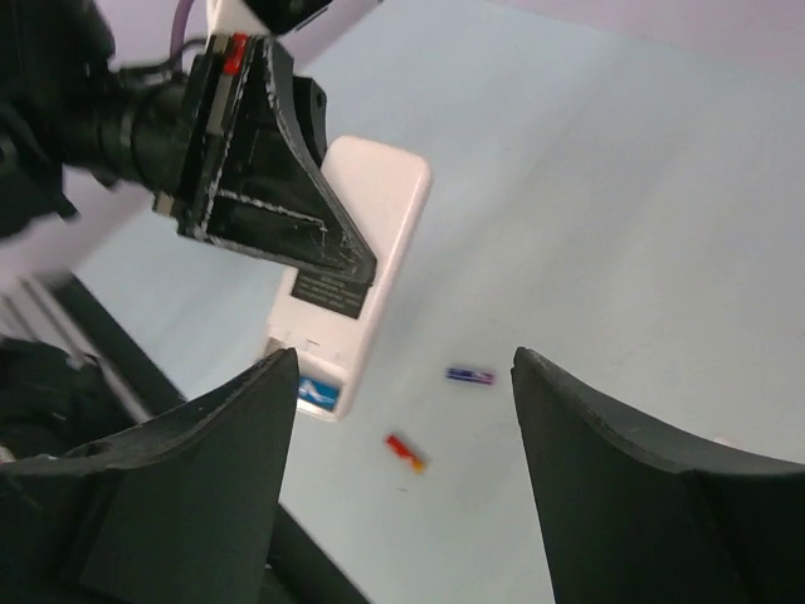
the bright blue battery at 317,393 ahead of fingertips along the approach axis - 3 centimetres
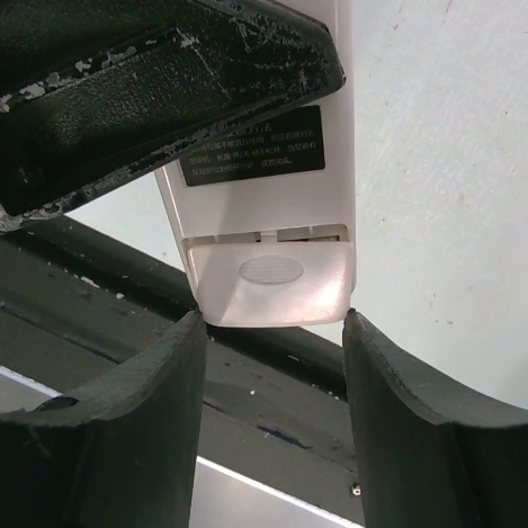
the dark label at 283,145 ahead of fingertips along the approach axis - 2 centimetres
